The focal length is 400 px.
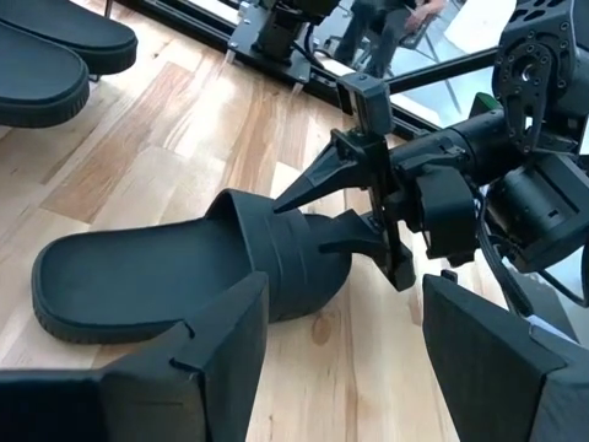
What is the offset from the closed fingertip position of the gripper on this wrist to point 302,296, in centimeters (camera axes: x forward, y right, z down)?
(18.9, -1.0, 3.7)

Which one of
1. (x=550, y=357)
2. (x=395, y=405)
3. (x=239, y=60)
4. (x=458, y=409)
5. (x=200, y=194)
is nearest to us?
(x=550, y=357)

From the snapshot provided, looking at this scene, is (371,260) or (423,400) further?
(371,260)

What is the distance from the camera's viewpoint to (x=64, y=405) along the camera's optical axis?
0.117ft

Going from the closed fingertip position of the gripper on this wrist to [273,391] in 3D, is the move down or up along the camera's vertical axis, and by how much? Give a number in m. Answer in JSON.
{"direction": "down", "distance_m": 0.104}

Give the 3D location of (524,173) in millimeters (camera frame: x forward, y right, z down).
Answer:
(285, 171, -35)

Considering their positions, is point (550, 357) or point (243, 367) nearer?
point (550, 357)

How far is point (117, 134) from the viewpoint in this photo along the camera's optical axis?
0.392 m

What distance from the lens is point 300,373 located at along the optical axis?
30.4cm

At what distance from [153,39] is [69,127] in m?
0.229

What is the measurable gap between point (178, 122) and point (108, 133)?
7.9 centimetres

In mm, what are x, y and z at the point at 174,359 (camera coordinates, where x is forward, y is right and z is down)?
(63, -19, 22)

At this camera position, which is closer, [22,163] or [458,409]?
[458,409]

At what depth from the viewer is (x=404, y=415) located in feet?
1.029

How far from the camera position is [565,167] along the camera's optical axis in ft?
0.876

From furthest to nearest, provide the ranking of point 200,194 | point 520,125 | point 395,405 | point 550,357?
point 200,194, point 395,405, point 520,125, point 550,357

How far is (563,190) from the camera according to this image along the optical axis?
0.865ft

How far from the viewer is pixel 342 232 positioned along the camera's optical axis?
0.312 m

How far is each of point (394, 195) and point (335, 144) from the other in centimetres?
6.0

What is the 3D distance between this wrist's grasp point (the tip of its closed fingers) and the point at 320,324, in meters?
0.241

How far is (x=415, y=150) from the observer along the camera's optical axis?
0.976 feet

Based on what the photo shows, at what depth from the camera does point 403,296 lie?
0.407 m

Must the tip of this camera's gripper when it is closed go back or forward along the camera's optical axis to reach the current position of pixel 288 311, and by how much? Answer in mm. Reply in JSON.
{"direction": "forward", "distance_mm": 191}

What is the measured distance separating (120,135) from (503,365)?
39.9 centimetres

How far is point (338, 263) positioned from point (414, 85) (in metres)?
0.394

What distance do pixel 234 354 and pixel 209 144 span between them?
390 millimetres

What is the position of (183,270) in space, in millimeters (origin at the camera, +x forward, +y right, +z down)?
(290, -79, 36)
